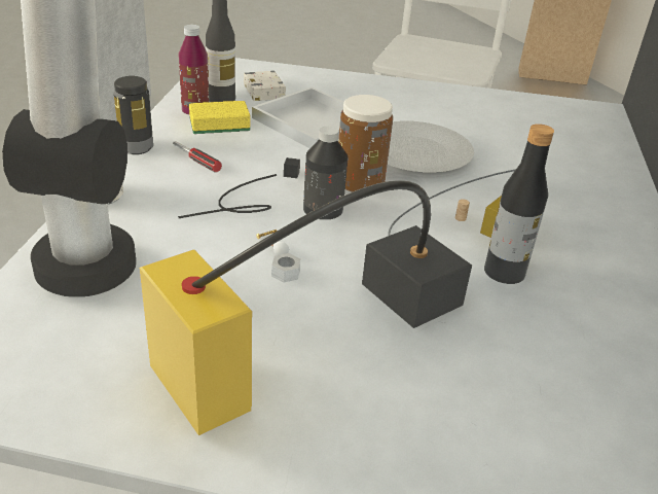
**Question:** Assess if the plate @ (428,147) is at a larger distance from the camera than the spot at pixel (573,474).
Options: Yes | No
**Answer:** Yes

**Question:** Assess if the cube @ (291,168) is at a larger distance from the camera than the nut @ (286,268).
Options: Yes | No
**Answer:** Yes

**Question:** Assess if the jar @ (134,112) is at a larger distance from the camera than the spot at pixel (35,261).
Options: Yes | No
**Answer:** Yes

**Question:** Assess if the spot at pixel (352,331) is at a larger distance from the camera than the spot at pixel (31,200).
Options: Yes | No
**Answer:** No

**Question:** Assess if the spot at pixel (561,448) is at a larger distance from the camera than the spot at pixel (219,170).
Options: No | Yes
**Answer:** No

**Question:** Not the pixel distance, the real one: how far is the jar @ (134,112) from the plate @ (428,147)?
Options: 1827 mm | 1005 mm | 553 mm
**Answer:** 553 mm

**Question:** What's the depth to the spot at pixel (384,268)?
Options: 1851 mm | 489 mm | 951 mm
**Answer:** 951 mm

